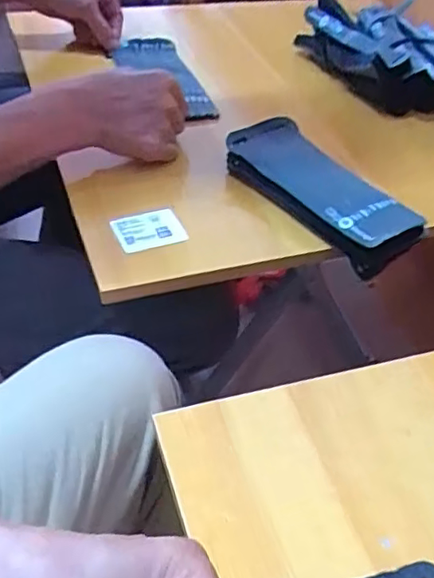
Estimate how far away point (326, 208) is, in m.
0.561
